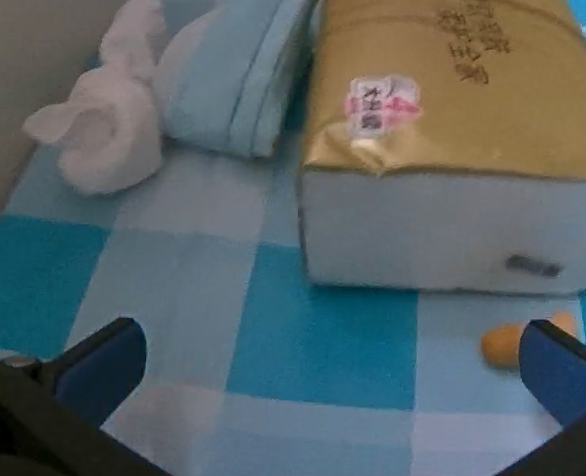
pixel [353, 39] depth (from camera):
18 cm
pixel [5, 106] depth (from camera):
22 cm
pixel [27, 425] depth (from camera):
8 cm
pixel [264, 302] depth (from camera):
19 cm
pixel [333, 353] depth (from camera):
18 cm
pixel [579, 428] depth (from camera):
7 cm
